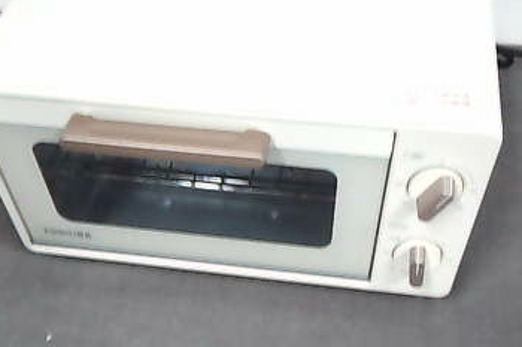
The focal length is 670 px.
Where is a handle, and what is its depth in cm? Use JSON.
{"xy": [87, 136], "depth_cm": 44.1}
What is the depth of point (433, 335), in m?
0.564
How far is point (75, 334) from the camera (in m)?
0.561
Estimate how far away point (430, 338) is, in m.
0.562
